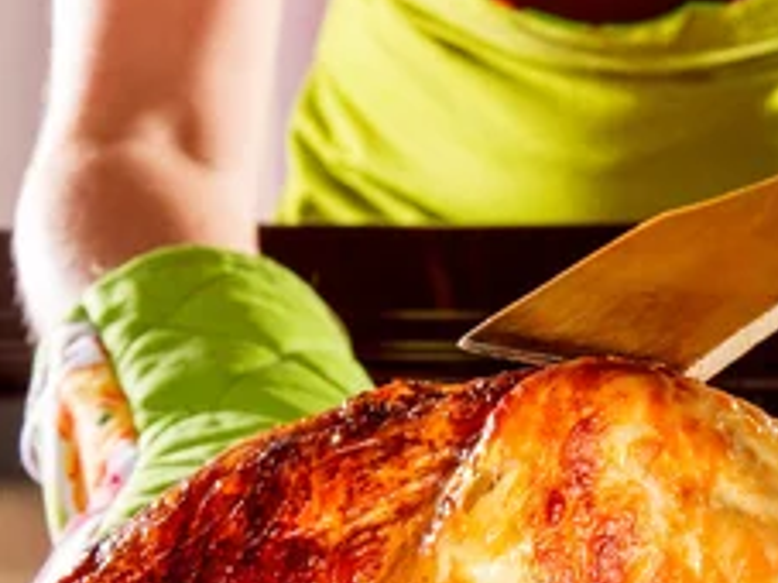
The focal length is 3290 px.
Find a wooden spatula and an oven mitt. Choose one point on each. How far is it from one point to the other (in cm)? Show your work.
Wooden spatula: at (724, 262), depth ≈ 99.2 cm
Oven mitt: at (173, 382), depth ≈ 125.5 cm
Difference in the image plane ≈ 19.4 cm
Depth difference = 125.5 − 99.2 = 26.3 cm
Distance = √(difference in the image plane² + depth difference²) = √(19.4² + 26.3²) = 32.7 cm
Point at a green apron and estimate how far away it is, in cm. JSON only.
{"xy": [574, 104], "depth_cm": 167.1}
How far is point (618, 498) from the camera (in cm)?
94.3
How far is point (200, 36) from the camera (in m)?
1.666
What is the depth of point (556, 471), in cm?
95.1
